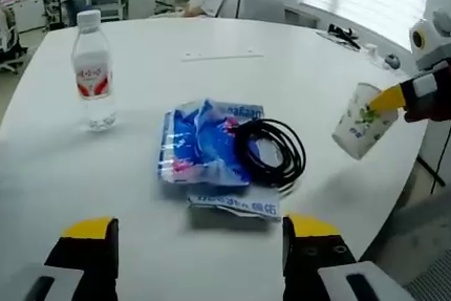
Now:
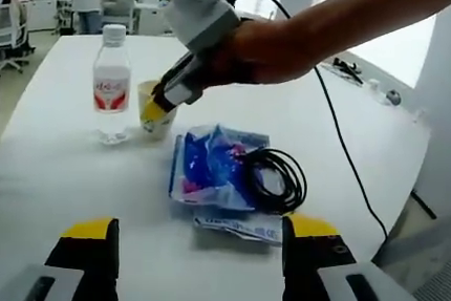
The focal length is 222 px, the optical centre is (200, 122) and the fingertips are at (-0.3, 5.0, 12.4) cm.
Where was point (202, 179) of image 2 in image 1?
[193, 157]
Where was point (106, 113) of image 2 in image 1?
[91, 100]
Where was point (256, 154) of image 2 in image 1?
[250, 126]
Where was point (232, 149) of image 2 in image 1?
[224, 122]
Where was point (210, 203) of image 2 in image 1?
[201, 181]
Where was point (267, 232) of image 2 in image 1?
[266, 207]
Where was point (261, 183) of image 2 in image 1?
[257, 156]
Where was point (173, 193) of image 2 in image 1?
[163, 173]
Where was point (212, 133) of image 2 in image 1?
[201, 108]
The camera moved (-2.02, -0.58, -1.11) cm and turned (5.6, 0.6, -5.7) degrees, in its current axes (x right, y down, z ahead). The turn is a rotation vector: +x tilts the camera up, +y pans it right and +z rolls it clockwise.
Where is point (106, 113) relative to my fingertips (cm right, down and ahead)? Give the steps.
In image 1: (91, 100)
Lens distortion: too large to triangulate
Depth by eye: about 29.6 cm
Right of the camera: about -13.4 cm
Down from the camera: about -1.2 cm
Offset = (right, down, depth) - fingertips = (-13.4, -1.2, 29.6) - (-0.3, 5.0, 12.4) = (-13.1, -6.2, 17.2) cm
Would closing now pinch that exact spot? no
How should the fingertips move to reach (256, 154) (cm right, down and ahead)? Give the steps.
In image 1: (250, 126)
Lens distortion: too large to triangulate
Depth by eye: about 33.3 cm
Right of the camera: about 8.6 cm
Down from the camera: about 5.0 cm
Offset = (right, down, depth) - fingertips = (8.6, 5.0, 33.3) - (-0.3, 5.0, 12.4) = (8.9, 0.0, 20.9) cm
Would closing now pinch that exact spot? no
